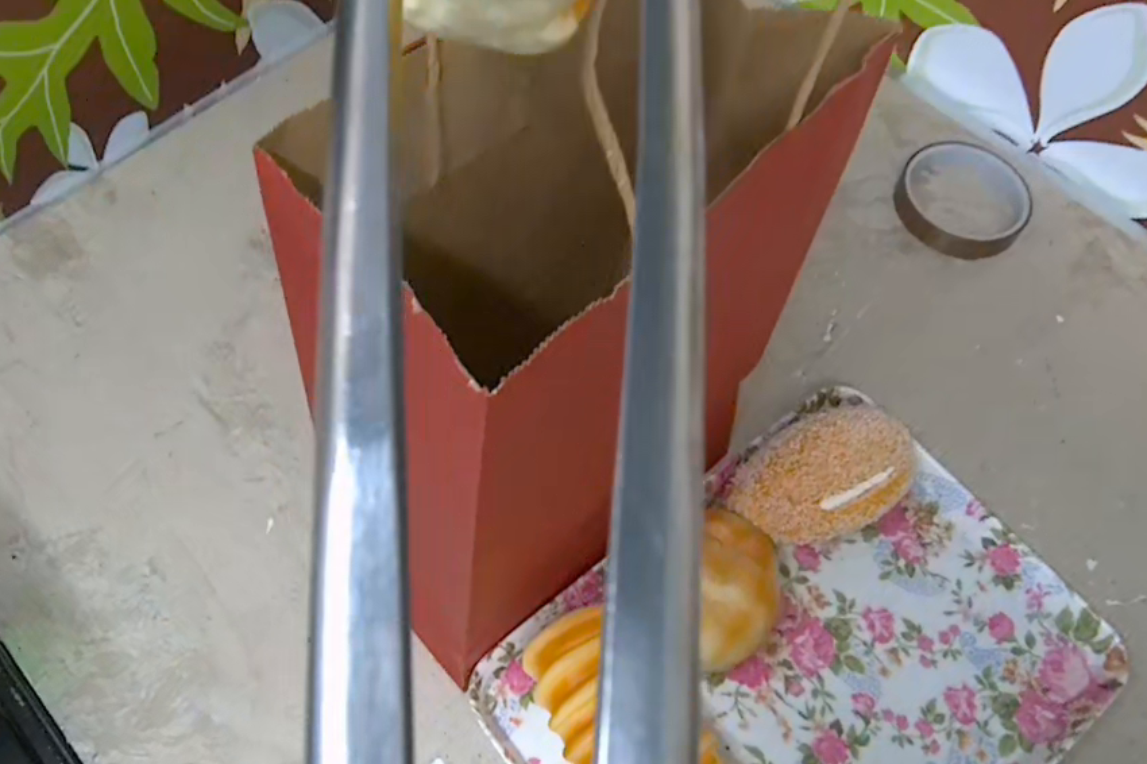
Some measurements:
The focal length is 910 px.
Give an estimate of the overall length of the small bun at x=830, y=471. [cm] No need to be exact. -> 10 cm
